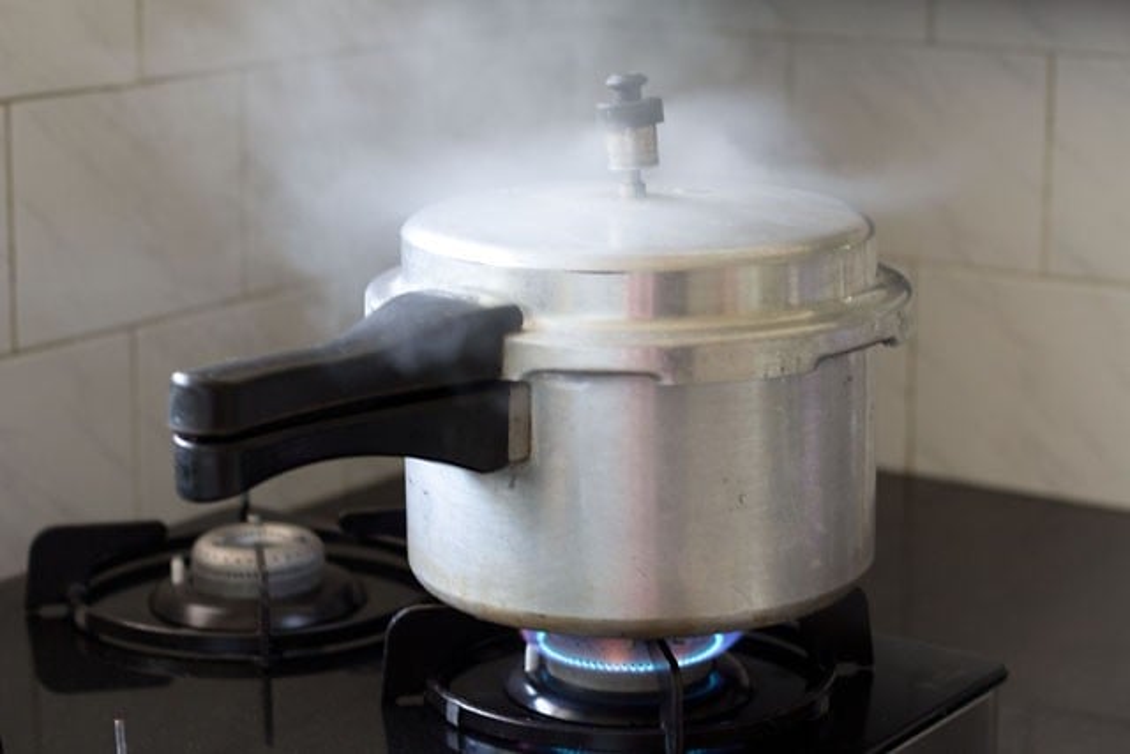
closer to camera (the stove trivet at pixel (233, 627) vs the black pot handle at pixel (354, 399)): The black pot handle
distance from camera to the stainless steel pot: 1.4 m
3D dist the stainless steel pot at pixel (595, 399) to the burner ring at pixel (242, 565): 0.4 m
distance from camera to the burner cap at pixel (620, 659): 1.5 m
camera-to-pressure cooker lid distance: 1.4 m
Distance (the burner cap at pixel (620, 659), the pressure cooker lid at pixel (634, 228)): 0.2 m
